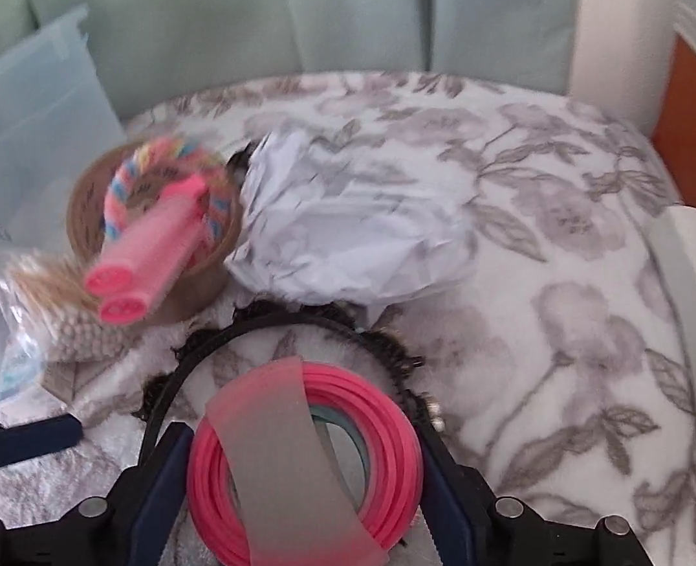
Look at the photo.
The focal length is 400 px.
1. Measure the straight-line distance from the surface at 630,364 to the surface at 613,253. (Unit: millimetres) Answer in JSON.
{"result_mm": 67}
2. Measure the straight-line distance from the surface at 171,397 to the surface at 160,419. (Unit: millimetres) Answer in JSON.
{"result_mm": 12}
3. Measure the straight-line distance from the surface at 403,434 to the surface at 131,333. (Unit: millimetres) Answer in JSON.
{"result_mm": 159}
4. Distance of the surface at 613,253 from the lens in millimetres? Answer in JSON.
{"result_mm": 183}
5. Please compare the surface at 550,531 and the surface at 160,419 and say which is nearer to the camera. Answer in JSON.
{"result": "surface at 550,531"}
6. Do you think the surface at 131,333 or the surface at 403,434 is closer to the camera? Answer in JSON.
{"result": "surface at 403,434"}
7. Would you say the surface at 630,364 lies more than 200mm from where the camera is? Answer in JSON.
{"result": false}
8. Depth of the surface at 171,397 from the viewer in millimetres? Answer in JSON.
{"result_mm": 161}
